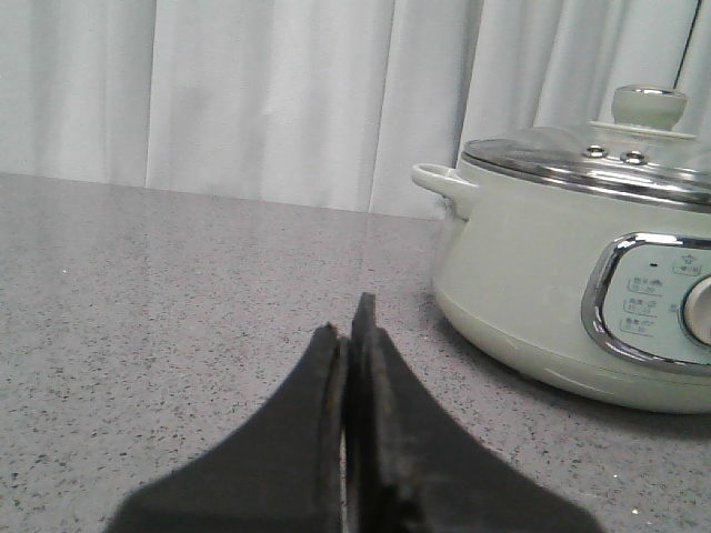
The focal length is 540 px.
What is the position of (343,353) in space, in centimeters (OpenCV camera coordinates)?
(-0.3, 2.4, 11.7)

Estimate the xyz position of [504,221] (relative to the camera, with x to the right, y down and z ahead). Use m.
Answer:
(0.092, -0.013, 0.337)

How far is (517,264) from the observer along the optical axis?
0.33m

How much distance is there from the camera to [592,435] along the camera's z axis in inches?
12.18

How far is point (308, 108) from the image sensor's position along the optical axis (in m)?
0.75

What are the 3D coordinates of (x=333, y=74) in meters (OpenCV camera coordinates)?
(-0.031, -0.226, 0.738)

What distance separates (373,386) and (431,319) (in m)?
0.35

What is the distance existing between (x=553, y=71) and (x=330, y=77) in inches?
11.91

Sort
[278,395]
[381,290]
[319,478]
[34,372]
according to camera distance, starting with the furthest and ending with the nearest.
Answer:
[381,290], [34,372], [278,395], [319,478]

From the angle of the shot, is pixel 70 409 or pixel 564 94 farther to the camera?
pixel 564 94

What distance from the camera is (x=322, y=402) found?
8.8 centimetres

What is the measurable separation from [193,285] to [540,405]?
281 mm

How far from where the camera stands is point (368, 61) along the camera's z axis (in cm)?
73.1

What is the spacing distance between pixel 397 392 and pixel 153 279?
1.330 ft

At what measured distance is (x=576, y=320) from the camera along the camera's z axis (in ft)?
1.02

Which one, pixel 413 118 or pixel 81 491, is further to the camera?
pixel 413 118

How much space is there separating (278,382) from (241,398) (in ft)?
0.09

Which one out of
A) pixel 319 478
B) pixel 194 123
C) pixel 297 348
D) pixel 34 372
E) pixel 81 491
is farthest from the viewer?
pixel 194 123

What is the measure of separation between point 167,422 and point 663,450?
0.875ft

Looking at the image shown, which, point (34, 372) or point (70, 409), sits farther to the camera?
point (34, 372)

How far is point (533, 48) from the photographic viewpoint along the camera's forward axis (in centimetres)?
74.1

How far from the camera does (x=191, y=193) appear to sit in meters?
0.78

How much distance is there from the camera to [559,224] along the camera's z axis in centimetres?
31.2
